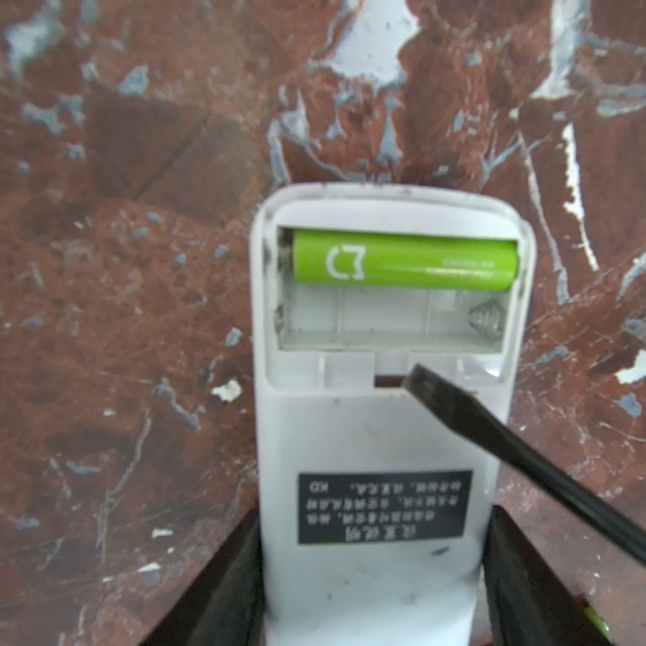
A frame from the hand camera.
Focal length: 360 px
Tell me how long the green battery is, end to end.
A. 2.6 cm B. 4.2 cm
B

Could you estimate how far the green battery is from the camera?
A. 6.5 cm B. 4.2 cm
A

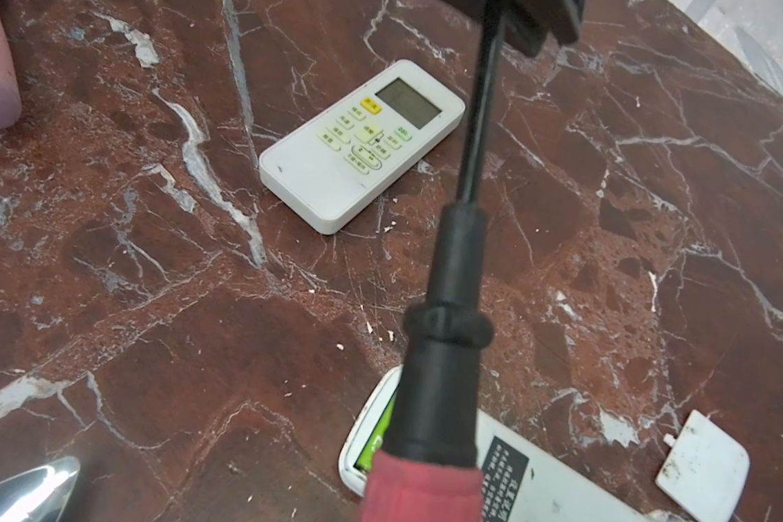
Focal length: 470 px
Could you estimate how far the remote at [341, 159] is from the camera?
A. 25.4 cm B. 4.4 cm C. 7.9 cm D. 14.2 cm
A

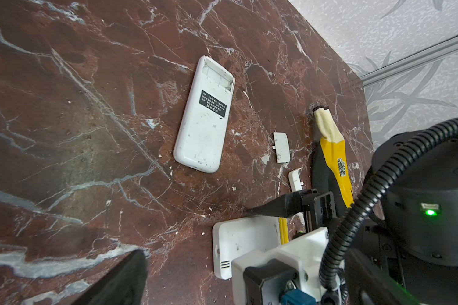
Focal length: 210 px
Could you estimate how far the white remote control is from the camera?
A. 23.5 cm B. 37.5 cm
A

